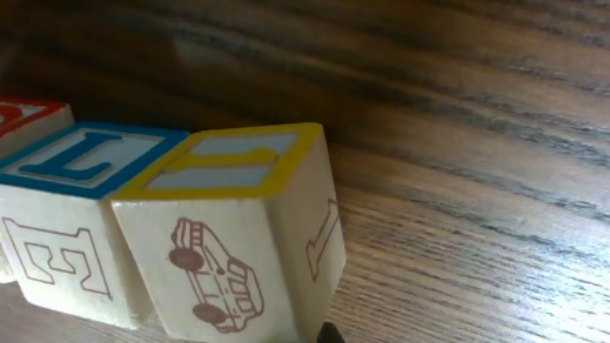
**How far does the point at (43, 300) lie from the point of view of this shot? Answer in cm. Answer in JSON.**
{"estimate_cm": 9.2}

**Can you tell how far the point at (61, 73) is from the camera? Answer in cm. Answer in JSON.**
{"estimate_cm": 10.2}

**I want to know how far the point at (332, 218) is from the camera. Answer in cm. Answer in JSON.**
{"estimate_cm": 8.9}

